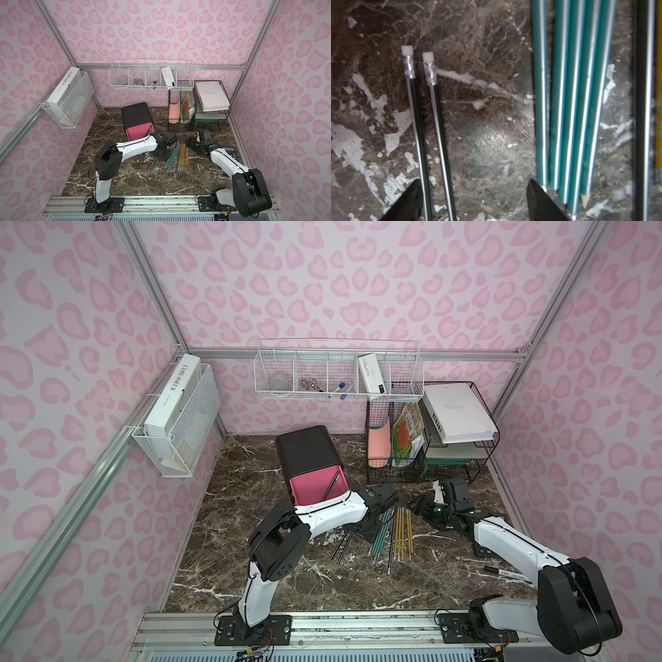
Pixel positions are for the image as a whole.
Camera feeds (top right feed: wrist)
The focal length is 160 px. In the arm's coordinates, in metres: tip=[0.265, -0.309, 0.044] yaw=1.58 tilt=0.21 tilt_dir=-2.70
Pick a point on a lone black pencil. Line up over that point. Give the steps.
Lone black pencil: pixel (642, 102)
Where the gripper would land: (477, 152)
Error right in the image: about 0.101 m
Error up in the image: about 0.044 m
Image right, in the arm's axes = (cos(yaw), sin(yaw)) = (cos(1.58), sin(1.58)) = (-0.009, 1.000)
Image up, in the arm's axes = (-sin(yaw), cos(yaw)) = (-1.000, -0.009)
Move = error right * image right + error up * image up = 0.101 * (-0.009, 1.000) + 0.044 * (-1.000, -0.009) = (-0.045, 0.101) m
Goal = tip + move = (0.265, -0.309) + (-0.045, 0.101) = (0.220, -0.208) m
Length of the move = sqrt((-0.045)^2 + 0.101^2) = 0.111 m
Lined up already (within 0.02 m)? 0.111 >= 0.02, so no
